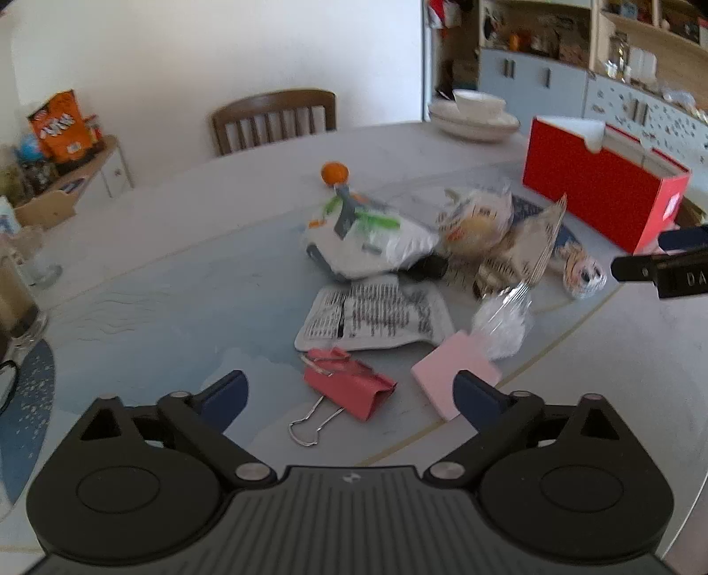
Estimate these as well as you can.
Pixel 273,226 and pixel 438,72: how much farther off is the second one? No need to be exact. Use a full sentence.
Subtracting the depth of pixel 273,226 from that of pixel 438,72 gives 226 cm.
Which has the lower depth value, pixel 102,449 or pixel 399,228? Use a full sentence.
In this photo, of pixel 102,449 and pixel 399,228, the one closer to the camera is pixel 102,449.
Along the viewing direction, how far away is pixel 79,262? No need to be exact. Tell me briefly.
The z-distance from the camera to pixel 79,262 is 35 cm.
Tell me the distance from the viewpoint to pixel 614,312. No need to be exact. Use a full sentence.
From the viewpoint of this photo, pixel 614,312 is 24 cm away.
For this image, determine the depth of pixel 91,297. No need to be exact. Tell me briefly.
Pixel 91,297 appears at a camera distance of 30 cm.
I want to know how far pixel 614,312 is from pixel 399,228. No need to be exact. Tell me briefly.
The straight-line distance between pixel 614,312 and pixel 399,228 is 23 cm.
